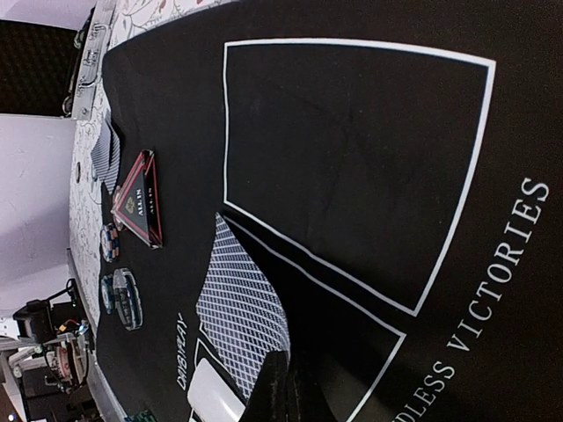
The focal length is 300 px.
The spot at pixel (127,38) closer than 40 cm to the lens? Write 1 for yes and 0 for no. 1
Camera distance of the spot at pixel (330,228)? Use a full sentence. From the lens, the spot at pixel (330,228) is about 9.4 cm away.
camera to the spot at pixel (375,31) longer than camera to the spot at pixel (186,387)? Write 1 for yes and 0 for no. 0
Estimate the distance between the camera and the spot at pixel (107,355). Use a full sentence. From the viewpoint of this photo, the spot at pixel (107,355) is 34.3 cm away.
